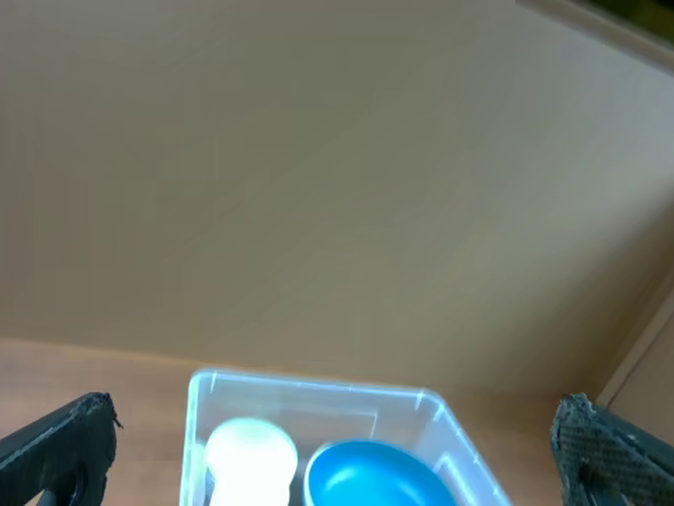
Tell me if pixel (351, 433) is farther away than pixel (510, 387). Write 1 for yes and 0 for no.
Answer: 0
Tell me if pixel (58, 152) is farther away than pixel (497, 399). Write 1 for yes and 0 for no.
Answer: 0
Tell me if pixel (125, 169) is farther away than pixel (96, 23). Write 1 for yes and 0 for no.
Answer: 1
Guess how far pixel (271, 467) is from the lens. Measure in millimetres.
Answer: 571
